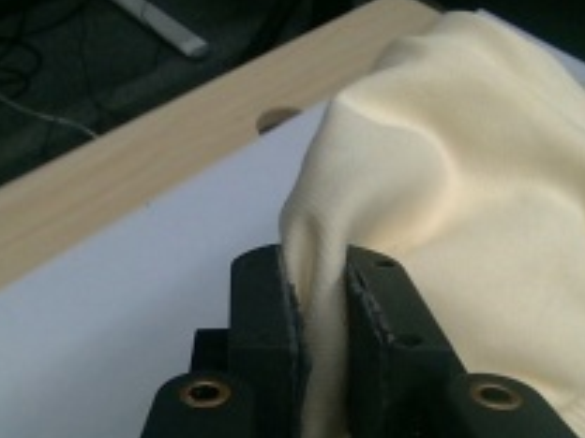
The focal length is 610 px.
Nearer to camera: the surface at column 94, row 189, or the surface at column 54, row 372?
surface at column 54, row 372

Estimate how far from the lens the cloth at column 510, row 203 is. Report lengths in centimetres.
14.8

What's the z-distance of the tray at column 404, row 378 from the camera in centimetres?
not found

